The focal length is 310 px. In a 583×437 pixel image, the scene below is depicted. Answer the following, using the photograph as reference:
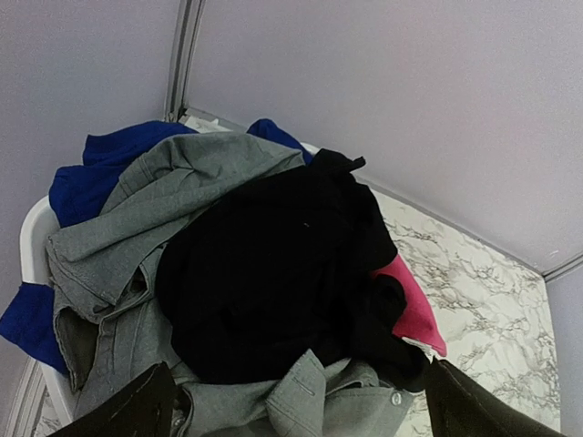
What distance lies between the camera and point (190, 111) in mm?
578

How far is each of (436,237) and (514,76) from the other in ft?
1.242

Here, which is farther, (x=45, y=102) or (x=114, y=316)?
(x=45, y=102)

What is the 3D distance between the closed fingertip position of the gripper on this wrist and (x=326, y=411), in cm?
16.3

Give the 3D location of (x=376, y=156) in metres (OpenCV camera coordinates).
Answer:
(0.161, -0.139, 0.601)

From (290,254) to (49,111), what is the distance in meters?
0.299

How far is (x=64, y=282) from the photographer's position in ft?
0.671

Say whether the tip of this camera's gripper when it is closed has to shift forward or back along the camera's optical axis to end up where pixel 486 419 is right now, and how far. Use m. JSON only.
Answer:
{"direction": "back", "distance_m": 0.038}

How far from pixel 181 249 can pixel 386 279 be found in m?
0.196

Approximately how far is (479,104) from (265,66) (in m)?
0.387

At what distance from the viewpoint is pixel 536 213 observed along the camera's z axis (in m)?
0.614

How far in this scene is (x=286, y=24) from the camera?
16.56 inches

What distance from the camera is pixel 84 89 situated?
0.286 meters

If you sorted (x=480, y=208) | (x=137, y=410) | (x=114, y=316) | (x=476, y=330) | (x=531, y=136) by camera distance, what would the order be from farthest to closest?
(x=480, y=208) > (x=476, y=330) > (x=531, y=136) > (x=114, y=316) > (x=137, y=410)

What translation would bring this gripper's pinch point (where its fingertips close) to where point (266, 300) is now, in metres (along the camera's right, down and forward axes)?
(-0.022, -0.001, 0.111)

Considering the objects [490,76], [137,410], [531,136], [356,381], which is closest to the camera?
[137,410]

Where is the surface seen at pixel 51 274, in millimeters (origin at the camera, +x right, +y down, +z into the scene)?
(-220, 44, 212)

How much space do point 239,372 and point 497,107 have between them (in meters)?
0.569

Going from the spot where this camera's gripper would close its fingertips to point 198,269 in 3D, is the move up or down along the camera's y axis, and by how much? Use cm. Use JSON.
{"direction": "up", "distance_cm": 2.3}

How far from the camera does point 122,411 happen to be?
0.061 m

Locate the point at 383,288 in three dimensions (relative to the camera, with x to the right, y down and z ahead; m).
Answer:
(0.084, 0.062, 0.287)

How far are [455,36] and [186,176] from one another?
0.442 meters

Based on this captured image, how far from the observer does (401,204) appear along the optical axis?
64.7 centimetres

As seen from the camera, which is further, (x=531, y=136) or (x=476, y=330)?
(x=476, y=330)

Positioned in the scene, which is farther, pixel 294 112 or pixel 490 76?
pixel 294 112

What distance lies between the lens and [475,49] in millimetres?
379

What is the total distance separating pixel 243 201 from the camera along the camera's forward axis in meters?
0.238
